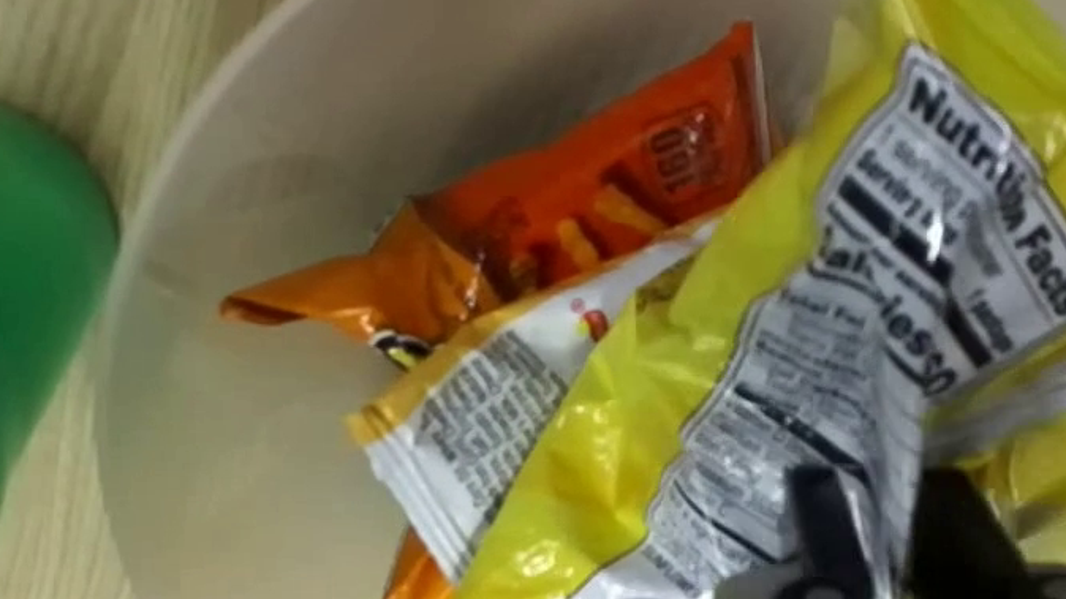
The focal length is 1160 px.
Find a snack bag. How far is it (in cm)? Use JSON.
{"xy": [657, 158], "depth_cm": 19.9}
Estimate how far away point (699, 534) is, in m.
0.169
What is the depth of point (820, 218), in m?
0.155
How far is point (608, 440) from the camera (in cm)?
17.1
